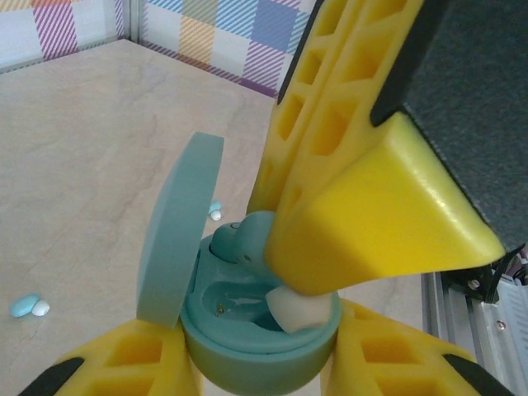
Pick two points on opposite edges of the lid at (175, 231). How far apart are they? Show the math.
Real size ≈ 4.3 cm
Edges: (151, 323), (201, 133)
Size in the image = √((201 − 151)² + (323 − 133)²) = 196 px
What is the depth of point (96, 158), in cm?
42.8
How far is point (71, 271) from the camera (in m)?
0.306
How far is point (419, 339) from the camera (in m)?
0.064
